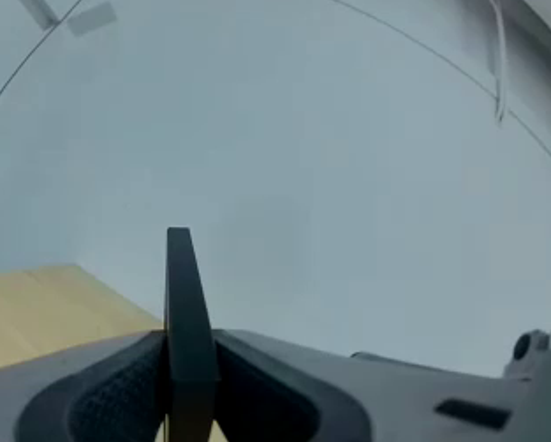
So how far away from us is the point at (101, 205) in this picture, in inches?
Approximately 27.6 inches.
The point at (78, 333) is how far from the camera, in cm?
It's 39.9 centimeters away.
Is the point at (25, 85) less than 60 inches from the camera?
yep
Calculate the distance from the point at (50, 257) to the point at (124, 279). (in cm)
Around 27.4 centimeters.
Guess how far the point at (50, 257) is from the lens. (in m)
Roughly 0.648 meters.
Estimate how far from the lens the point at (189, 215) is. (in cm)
76.7 centimeters from the camera.
